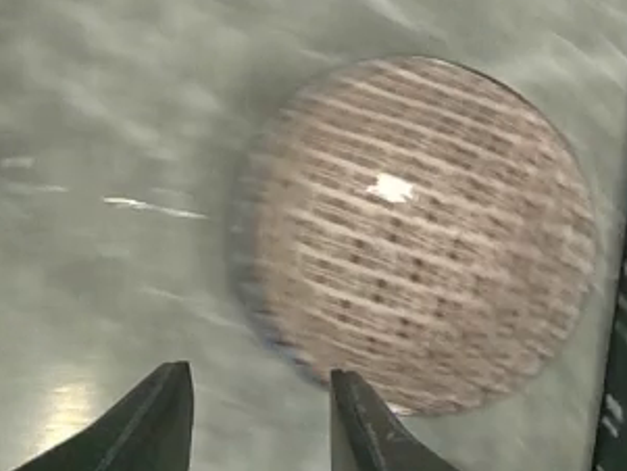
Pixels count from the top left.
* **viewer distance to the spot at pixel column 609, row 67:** 0.367 metres
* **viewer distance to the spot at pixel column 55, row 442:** 0.314 metres
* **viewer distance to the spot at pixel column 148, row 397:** 0.122 metres
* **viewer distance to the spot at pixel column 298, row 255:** 0.252 metres
